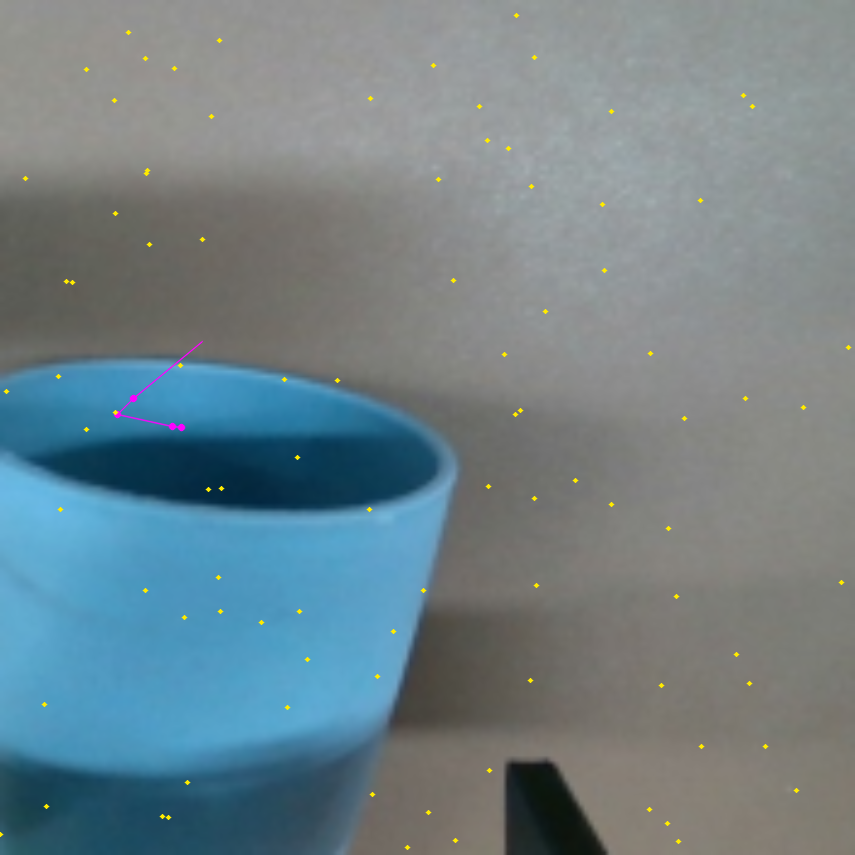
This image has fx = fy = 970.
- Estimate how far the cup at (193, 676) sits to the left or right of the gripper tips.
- 0.2 cm to the left
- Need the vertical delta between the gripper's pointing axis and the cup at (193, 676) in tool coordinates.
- 2.9 cm up
